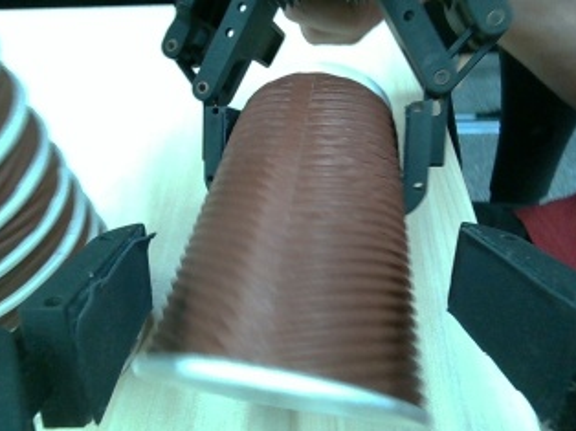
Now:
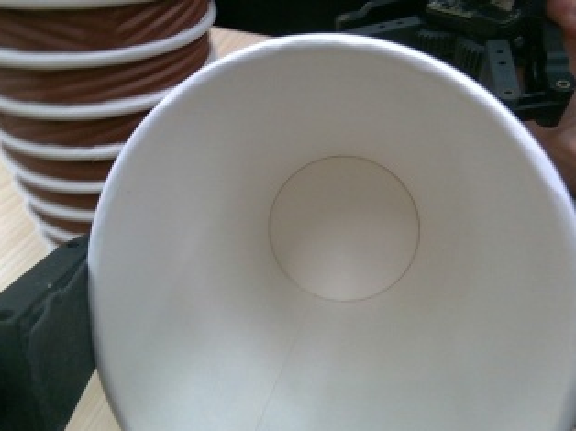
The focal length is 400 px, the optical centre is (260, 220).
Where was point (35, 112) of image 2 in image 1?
out of view
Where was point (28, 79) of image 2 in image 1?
out of view
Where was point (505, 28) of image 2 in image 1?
out of view
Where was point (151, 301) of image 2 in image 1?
out of view
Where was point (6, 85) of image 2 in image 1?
out of view
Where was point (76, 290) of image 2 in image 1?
on the gripper
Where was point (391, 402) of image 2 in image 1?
out of view
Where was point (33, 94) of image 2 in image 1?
out of view
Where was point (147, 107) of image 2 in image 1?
out of view
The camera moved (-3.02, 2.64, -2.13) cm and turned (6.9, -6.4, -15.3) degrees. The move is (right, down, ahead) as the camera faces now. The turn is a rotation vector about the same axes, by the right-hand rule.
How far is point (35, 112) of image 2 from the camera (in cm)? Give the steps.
Match in image 1: out of view, so can't triangulate
Estimated depth: about 11.8 cm
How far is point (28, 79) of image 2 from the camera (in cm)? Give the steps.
Match in image 1: out of view, so can't triangulate
Estimated depth: about 11.4 cm
